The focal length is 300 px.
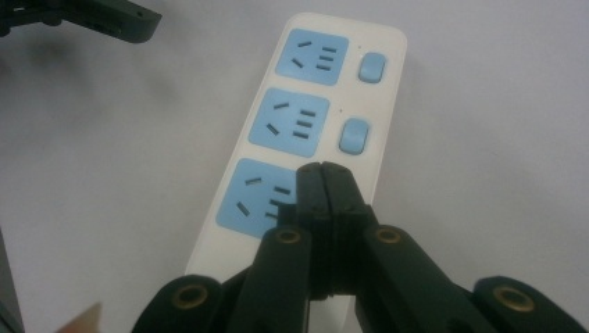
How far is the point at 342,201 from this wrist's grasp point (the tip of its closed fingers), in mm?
30

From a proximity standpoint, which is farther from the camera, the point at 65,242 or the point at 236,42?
the point at 236,42

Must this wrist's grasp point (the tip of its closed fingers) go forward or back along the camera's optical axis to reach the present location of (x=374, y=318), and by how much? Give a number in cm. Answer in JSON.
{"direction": "back", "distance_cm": 4.6}

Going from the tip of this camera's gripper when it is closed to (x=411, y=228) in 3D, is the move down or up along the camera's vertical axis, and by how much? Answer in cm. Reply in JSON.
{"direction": "down", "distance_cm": 2.6}

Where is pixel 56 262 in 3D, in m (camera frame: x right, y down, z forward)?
(-0.128, 0.052, 0.162)

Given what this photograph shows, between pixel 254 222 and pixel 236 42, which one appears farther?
pixel 236 42

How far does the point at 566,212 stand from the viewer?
0.507ft

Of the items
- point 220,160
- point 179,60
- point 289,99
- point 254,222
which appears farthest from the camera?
point 179,60

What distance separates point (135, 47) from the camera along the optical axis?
213 millimetres

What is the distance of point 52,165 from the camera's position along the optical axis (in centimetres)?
18.3

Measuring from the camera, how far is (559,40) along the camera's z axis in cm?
19.2

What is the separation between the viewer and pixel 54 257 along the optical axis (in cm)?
16.3

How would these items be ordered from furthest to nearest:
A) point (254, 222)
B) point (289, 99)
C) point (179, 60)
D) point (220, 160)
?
point (179, 60)
point (220, 160)
point (289, 99)
point (254, 222)

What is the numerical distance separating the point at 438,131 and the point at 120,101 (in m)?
0.200

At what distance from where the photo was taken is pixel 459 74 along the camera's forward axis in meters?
0.188

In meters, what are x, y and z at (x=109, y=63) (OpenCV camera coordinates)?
(-0.129, -0.072, 0.209)

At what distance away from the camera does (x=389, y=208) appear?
161 mm

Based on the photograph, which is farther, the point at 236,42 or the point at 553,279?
the point at 236,42

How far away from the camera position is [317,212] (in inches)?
3.12

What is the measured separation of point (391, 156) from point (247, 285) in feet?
0.443

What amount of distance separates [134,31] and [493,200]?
0.694 ft

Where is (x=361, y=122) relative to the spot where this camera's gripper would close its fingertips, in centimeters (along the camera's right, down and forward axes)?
(2.4, -2.8, 3.5)

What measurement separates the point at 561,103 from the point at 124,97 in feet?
0.888

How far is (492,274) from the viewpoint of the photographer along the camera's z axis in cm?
14.7

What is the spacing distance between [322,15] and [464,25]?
101mm

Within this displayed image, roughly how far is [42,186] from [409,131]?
0.721ft

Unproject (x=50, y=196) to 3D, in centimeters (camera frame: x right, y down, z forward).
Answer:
(-14.3, 1.8, 17.6)
